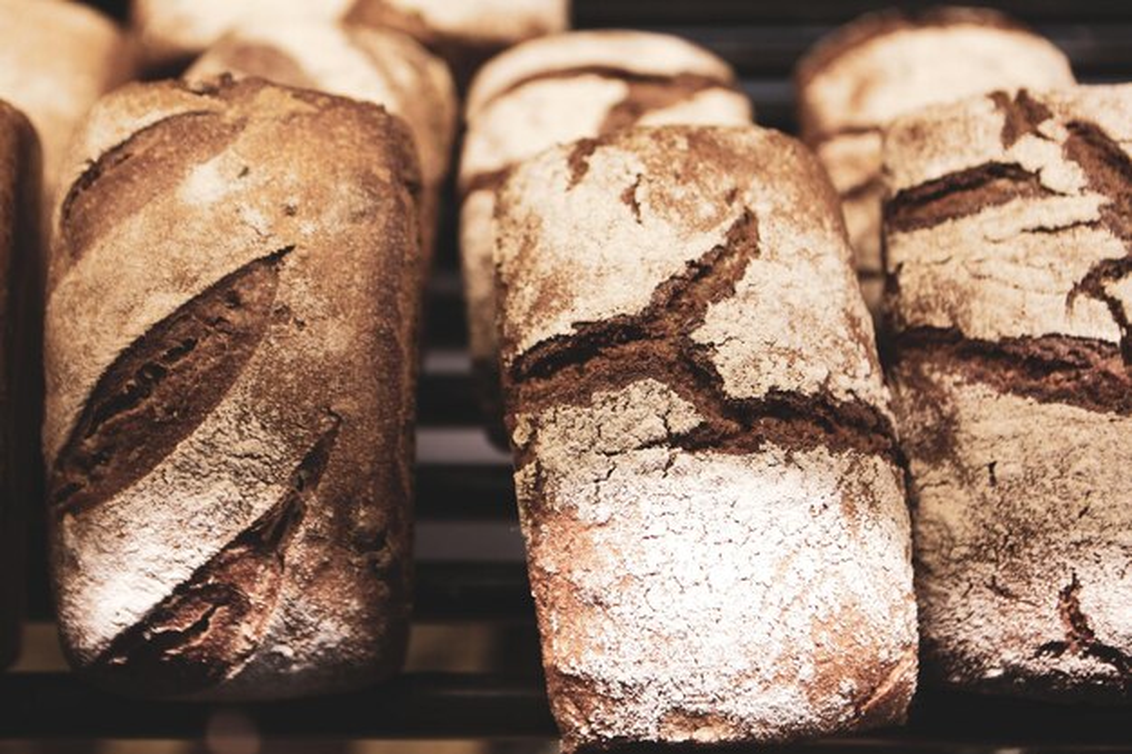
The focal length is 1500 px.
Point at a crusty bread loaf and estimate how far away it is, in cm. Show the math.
Position in the image: (234, 395)
Opposite edges: (228, 693), (239, 85)
Apparent span = sqrt((239 - 228)^2 + (693 - 85)^2) = 608 px
True span: about 20.0 cm
Distance = focal length * true span / apparent span = 1500 * 20.0 / 608 = 49.3 cm
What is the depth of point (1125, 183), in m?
0.507
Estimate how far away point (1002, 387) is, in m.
0.499
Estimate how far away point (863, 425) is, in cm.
49.1
